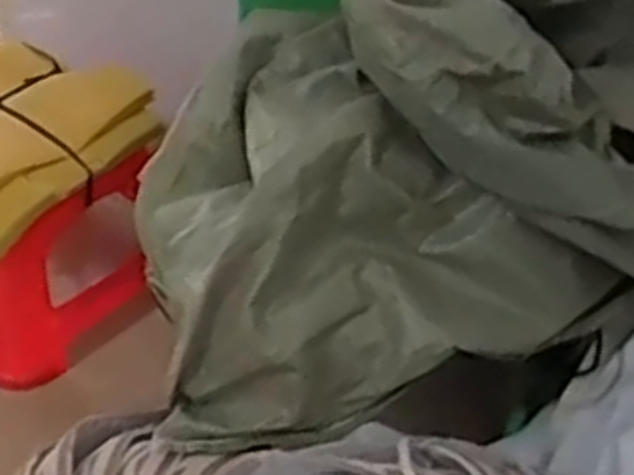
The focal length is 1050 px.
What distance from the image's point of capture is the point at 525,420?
1240mm

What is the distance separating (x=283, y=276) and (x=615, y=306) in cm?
34.7

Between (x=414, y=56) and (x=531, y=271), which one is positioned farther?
(x=531, y=271)

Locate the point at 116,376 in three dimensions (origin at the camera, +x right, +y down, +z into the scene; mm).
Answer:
(-245, 169, 1288)

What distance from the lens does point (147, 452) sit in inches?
39.93

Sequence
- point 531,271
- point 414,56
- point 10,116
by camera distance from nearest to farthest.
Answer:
point 414,56, point 531,271, point 10,116

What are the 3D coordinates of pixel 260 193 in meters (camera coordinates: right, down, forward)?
(-0.052, -0.041, 0.960)

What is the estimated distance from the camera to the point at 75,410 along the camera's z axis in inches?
50.85

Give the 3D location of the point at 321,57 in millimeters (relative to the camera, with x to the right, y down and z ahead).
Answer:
(5, -193, 1113)

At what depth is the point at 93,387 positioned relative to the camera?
4.220ft

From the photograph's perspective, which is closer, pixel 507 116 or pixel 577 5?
pixel 507 116

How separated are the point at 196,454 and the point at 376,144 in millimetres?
343

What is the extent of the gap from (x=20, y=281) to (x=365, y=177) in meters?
0.453

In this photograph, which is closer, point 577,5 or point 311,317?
point 311,317

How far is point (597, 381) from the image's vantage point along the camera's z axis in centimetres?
125.8

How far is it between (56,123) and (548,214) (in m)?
0.580

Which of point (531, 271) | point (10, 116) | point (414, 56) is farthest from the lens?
point (10, 116)

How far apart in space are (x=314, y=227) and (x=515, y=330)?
0.245 meters

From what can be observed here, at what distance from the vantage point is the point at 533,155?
98.4 centimetres

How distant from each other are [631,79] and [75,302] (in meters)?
0.708

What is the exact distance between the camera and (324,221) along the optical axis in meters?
1.014

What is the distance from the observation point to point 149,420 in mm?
1100

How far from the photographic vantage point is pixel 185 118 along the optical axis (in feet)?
3.568
